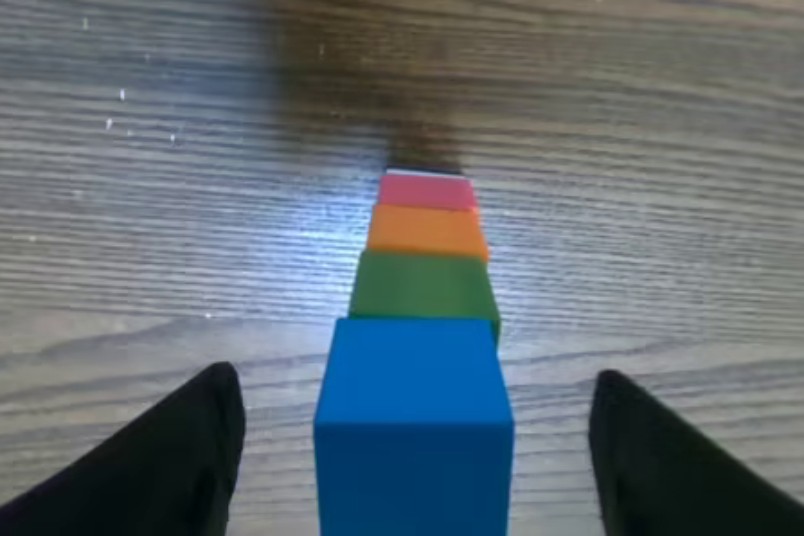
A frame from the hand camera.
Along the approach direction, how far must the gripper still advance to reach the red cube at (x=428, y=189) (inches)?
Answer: 2.7 in
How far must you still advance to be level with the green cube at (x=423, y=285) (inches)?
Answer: 0.7 in
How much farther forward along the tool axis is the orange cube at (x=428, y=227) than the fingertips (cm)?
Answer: 4.2 cm
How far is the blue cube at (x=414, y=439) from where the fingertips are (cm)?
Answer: 2.5 cm
